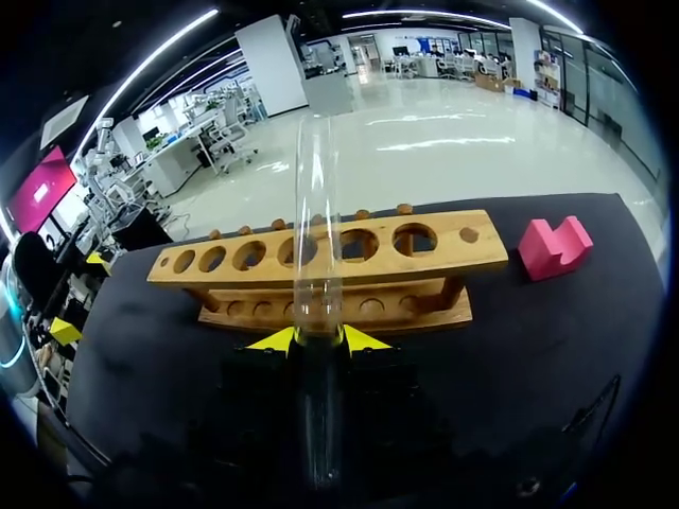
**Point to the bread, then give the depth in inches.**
This photo doesn't show any bread.

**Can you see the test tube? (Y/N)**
Y

